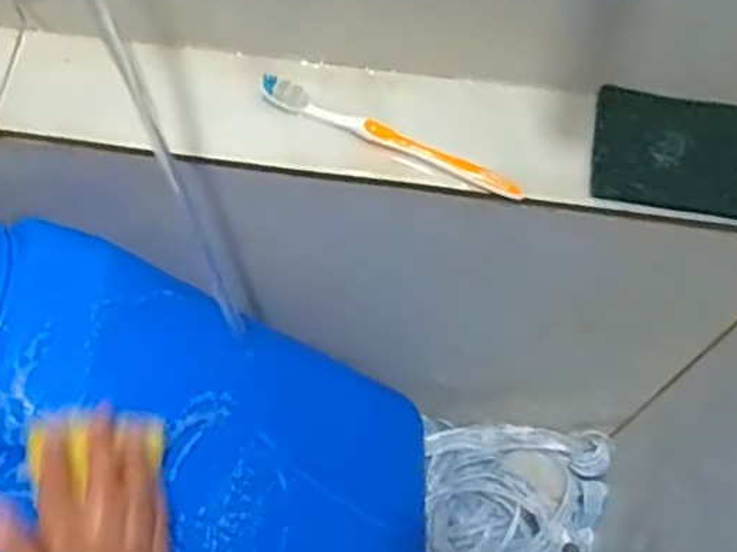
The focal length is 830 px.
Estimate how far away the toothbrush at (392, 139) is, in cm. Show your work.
Edges: (260, 84), (523, 200)
Actual size parallel to the image plane ≈ 18.0 cm
Size in pixels = √((523 - 260)² + (200 - 84)²) = 287 px
Depth = focal length · actual size / size in pixels = 830 · 18.0 / 287 = 52.1 cm
